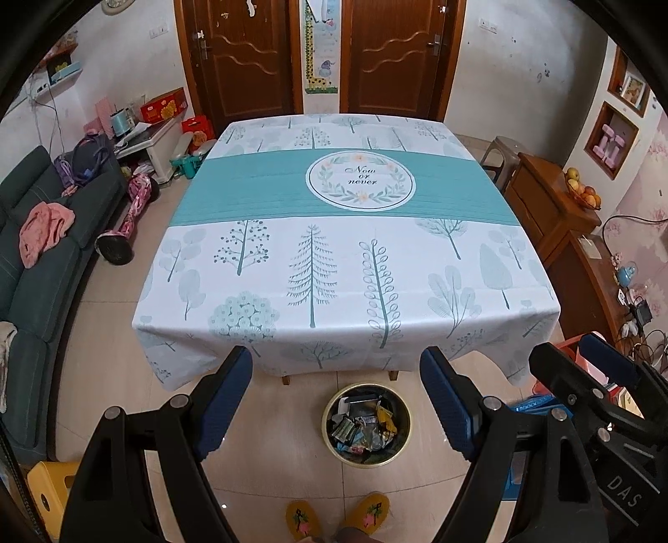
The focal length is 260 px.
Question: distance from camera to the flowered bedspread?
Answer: I don't see the flowered bedspread anywhere in the frame.

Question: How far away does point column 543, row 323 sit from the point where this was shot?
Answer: 323 mm

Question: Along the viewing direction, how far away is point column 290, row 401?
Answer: 823 mm

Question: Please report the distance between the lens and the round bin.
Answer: 656 mm

